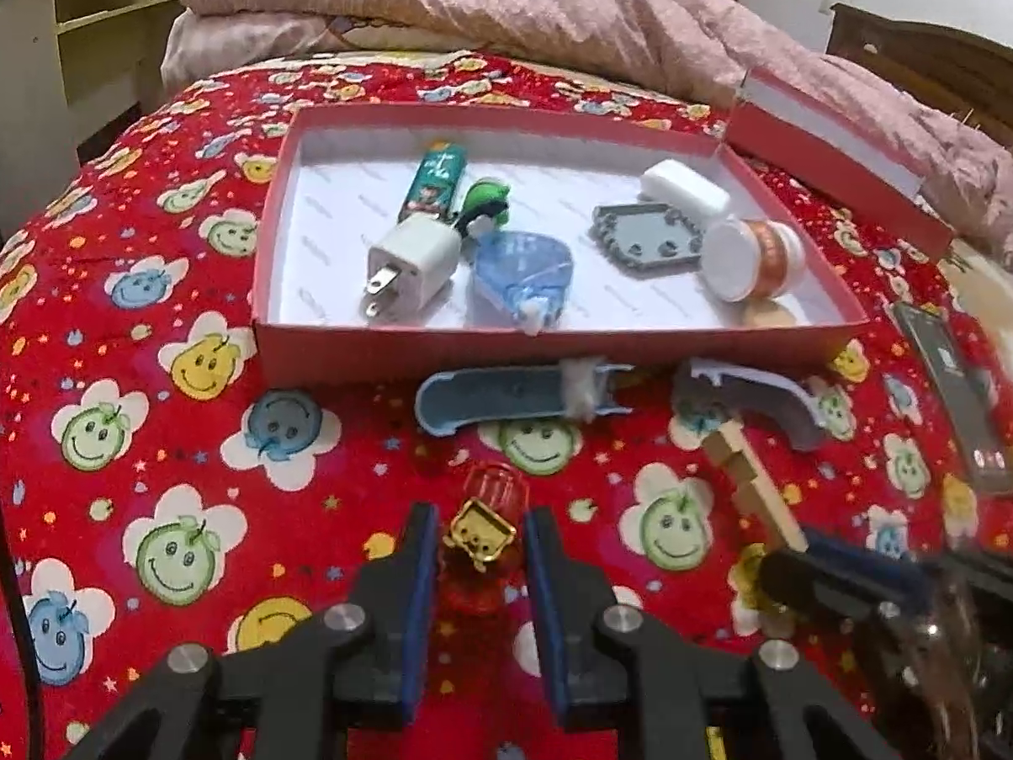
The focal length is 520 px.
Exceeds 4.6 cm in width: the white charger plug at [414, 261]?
no
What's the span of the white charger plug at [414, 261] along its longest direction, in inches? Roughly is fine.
approximately 2 in
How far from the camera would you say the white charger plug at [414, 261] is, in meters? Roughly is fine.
approximately 0.18 m
